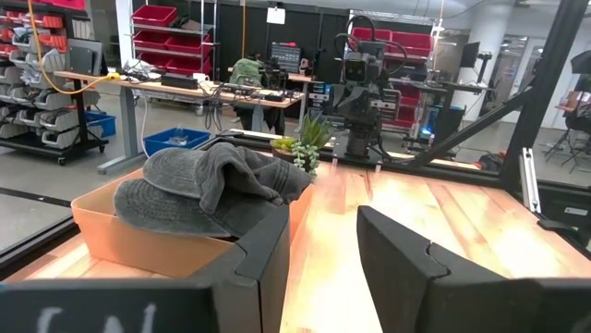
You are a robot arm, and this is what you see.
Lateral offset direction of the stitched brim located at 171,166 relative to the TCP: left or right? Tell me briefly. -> Left, that's it.
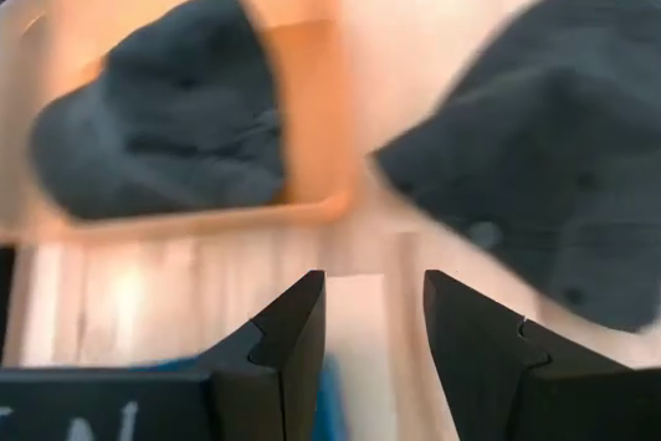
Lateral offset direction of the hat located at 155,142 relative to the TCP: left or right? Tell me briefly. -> Left, that's it.
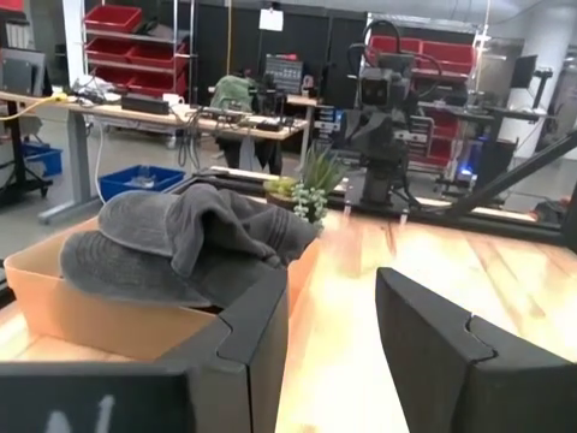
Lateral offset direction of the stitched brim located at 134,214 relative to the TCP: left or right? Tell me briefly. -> Left, that's it.
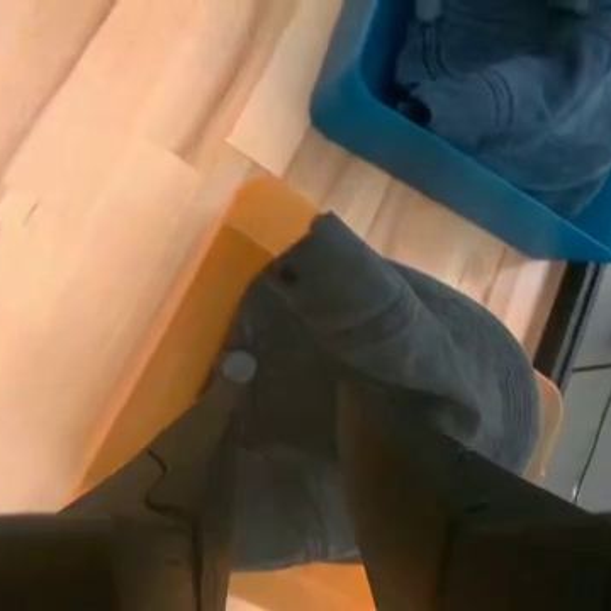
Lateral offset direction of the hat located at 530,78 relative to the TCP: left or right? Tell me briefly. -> Right, that's it.
